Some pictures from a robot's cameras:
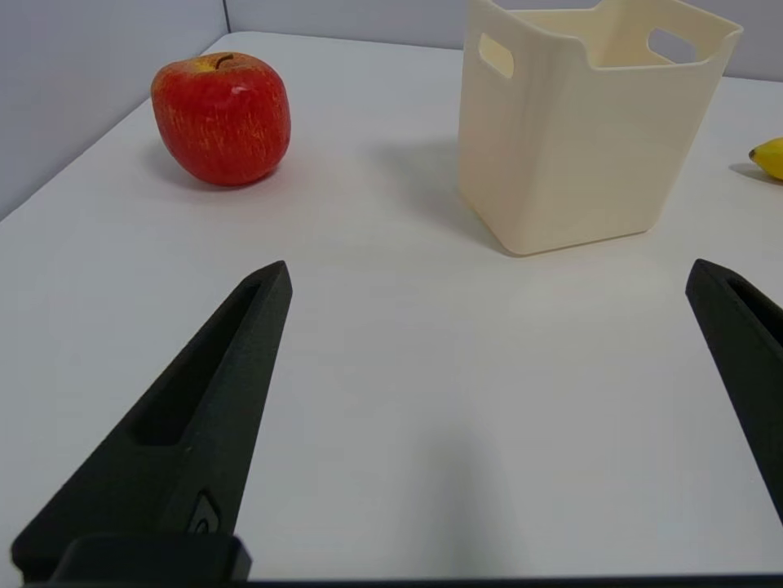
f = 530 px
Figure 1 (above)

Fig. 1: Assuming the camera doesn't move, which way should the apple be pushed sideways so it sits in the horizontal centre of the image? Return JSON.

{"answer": "right"}

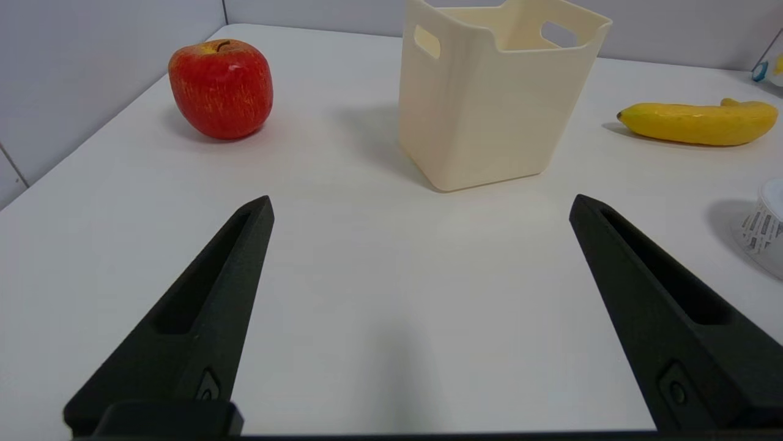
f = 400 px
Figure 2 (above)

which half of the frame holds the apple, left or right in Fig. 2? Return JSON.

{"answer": "left"}

